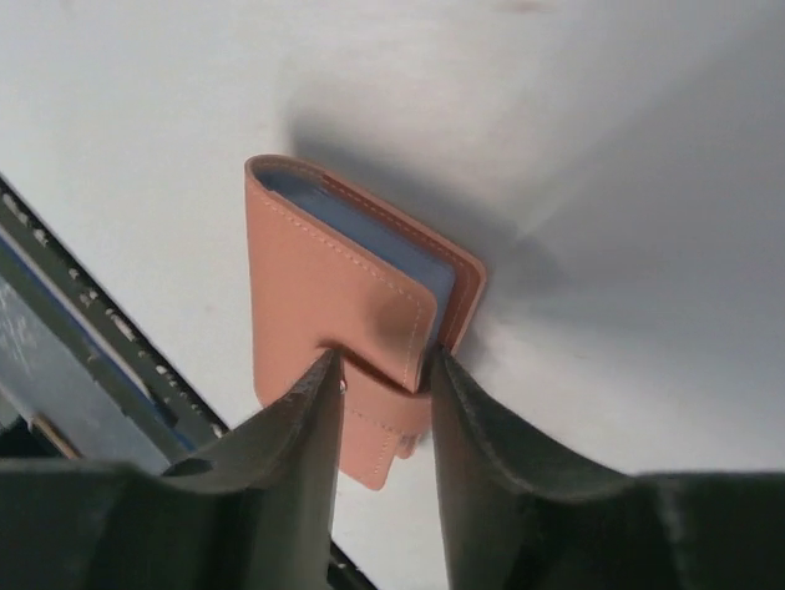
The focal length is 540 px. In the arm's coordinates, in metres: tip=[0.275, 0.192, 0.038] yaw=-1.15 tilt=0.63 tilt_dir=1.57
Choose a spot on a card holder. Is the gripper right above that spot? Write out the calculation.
Card holder: pixel (334, 298)
Going straight down, the gripper lands at: (390, 356)
Error right in the image: about -0.018 m
Error up in the image: about 0.013 m
Image right, in the arm's axes = (cos(yaw), sin(yaw)) = (cos(-1.15), sin(-1.15)) = (0.408, -0.913)
Image up, in the arm's axes = (-sin(yaw), cos(yaw)) = (0.913, 0.408)
Move = error right * image right + error up * image up = -0.018 * (0.408, -0.913) + 0.013 * (0.913, 0.408) = (0.005, 0.022) m
Target = tip + move = (0.275, 0.192) + (0.005, 0.022) = (0.280, 0.214) m
Length of the move = sqrt(0.005^2 + 0.022^2) = 0.023 m
Lined up (within 0.02 m)? 0.023 >= 0.02, so no
